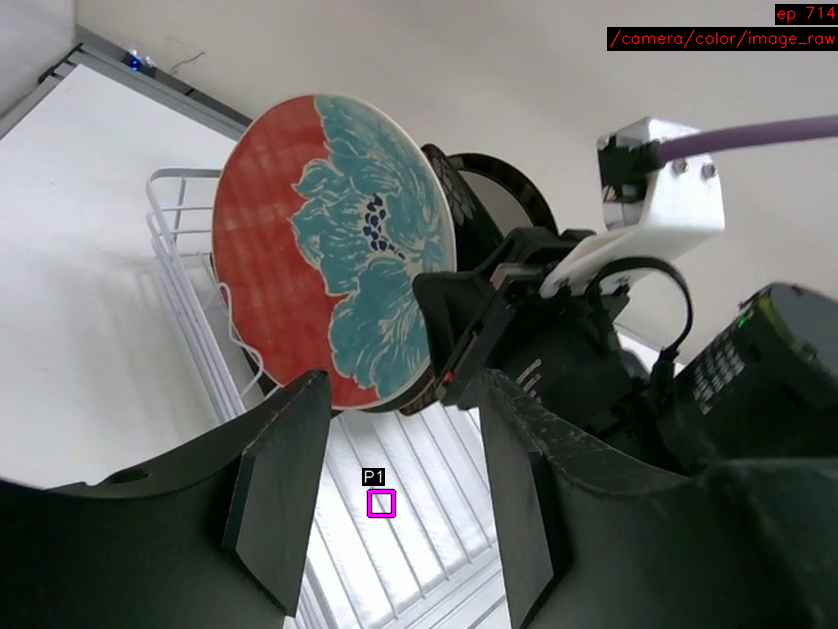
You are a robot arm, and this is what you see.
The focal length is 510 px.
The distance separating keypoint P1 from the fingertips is 0.35 m.
